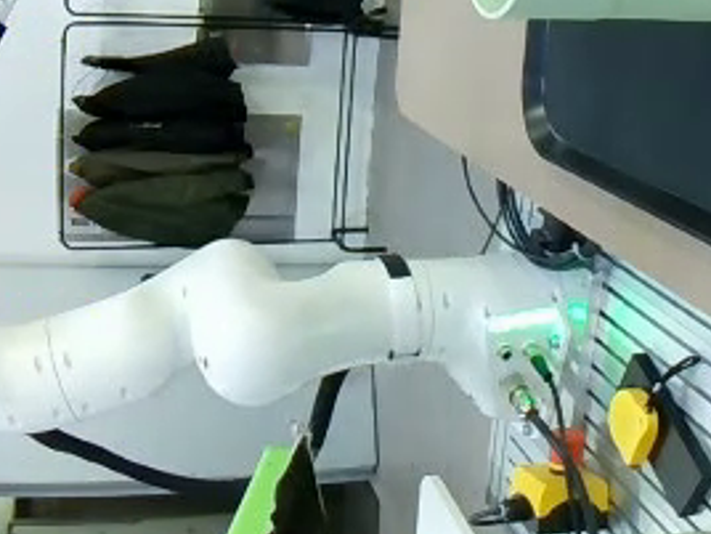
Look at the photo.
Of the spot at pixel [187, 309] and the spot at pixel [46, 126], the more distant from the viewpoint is the spot at pixel [46, 126].
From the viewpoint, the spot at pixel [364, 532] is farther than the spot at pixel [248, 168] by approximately 0.68m.
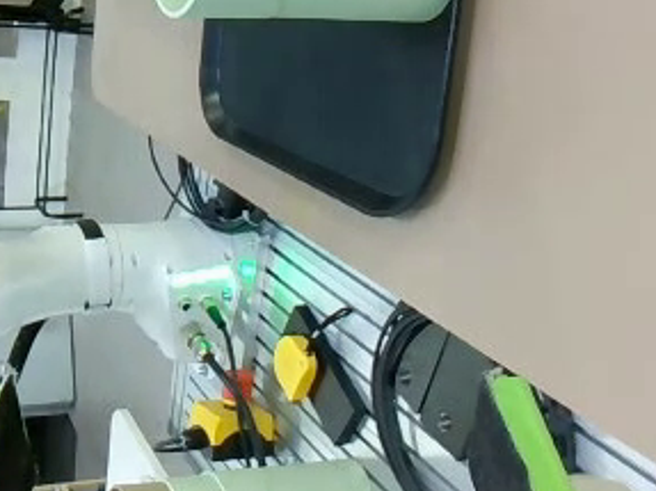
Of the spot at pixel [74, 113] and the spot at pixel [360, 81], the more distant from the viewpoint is the spot at pixel [74, 113].
